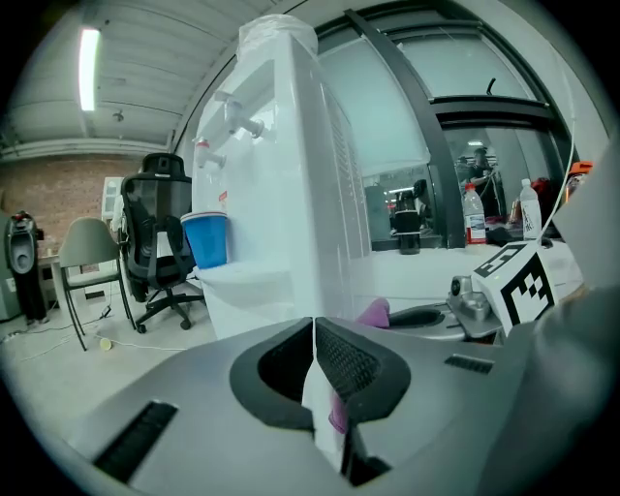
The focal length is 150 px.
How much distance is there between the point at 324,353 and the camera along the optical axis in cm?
9.0

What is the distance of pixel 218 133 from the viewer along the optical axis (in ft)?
0.74

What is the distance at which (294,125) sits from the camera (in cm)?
11.0

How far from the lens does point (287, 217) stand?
0.12 m

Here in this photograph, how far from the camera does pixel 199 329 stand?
715mm

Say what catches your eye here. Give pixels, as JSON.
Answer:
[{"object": "grey shell chair", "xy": [87, 253]}]

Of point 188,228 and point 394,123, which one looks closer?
point 188,228

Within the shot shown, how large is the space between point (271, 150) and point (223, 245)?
155 mm

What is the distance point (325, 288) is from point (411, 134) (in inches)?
34.08

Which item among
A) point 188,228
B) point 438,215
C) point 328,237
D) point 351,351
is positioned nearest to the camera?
point 351,351

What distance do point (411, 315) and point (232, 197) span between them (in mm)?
312

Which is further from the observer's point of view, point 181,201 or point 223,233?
point 181,201

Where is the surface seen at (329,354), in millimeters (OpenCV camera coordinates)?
(12, 70, 83)

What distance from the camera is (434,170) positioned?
509mm

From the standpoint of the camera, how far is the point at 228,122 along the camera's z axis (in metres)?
0.14

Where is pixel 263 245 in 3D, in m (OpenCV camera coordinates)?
(-0.066, -0.003, 0.193)

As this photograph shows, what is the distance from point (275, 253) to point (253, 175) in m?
0.12

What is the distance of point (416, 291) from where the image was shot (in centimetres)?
37.1
